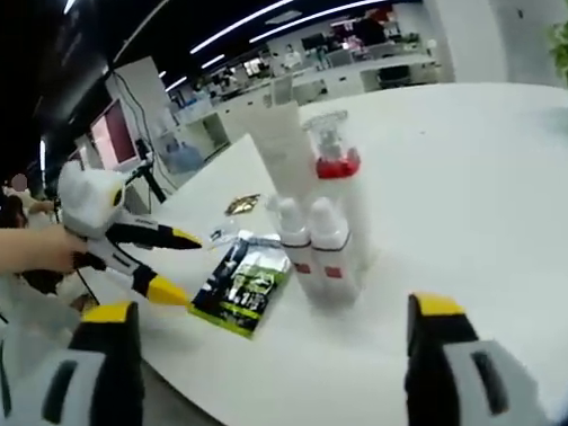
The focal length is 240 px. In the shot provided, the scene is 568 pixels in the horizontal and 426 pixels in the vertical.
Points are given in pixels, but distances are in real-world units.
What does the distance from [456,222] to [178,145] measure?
4.04 metres

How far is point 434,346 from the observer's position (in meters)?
0.06

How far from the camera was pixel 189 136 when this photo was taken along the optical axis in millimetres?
3465

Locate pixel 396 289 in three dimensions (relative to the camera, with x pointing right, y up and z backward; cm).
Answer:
(11.5, -7.9, -21.4)

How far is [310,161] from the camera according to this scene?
0.21 m

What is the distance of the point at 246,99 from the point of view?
2685 millimetres

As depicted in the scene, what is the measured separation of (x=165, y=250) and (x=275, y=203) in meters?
0.34

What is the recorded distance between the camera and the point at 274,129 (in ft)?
0.67

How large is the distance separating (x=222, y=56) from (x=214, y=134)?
2349 millimetres

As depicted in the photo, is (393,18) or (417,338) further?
(393,18)

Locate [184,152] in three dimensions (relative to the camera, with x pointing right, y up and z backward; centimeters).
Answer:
(-157.7, 94.2, -342.3)

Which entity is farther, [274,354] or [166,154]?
[166,154]

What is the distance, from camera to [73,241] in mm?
187

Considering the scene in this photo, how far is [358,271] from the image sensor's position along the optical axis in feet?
0.82

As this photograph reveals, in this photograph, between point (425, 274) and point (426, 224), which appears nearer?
point (425, 274)

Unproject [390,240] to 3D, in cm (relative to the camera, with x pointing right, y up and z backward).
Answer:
(13.0, -3.5, -26.8)

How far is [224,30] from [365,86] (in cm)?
377.2

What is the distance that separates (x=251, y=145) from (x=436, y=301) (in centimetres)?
80.3

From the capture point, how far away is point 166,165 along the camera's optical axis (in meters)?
3.55

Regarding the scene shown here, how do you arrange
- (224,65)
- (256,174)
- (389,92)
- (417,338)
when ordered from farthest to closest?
(224,65), (389,92), (256,174), (417,338)

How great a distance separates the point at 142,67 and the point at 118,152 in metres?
4.44

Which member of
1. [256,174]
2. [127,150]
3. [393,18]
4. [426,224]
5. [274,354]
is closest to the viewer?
[274,354]

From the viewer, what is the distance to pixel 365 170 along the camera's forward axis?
0.41 m
